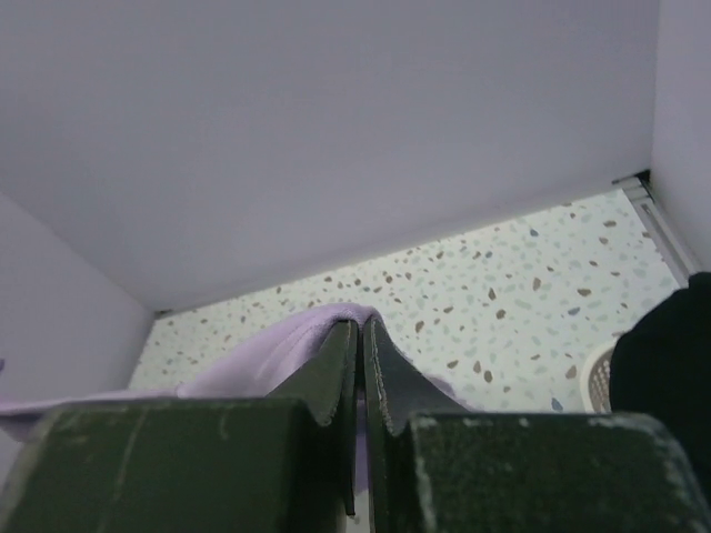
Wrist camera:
I'd like the distance from the camera to the surface at (x=246, y=27).
about 24.8 inches
depth check: the surface at (x=633, y=301) beyond the surface at (x=480, y=294)? True or false?
false
How far is the surface at (x=480, y=294) from the surface at (x=659, y=219)?
about 12.7 inches
Of the two, the surface at (x=187, y=248) and the surface at (x=509, y=365), which is closest to the camera?
the surface at (x=509, y=365)
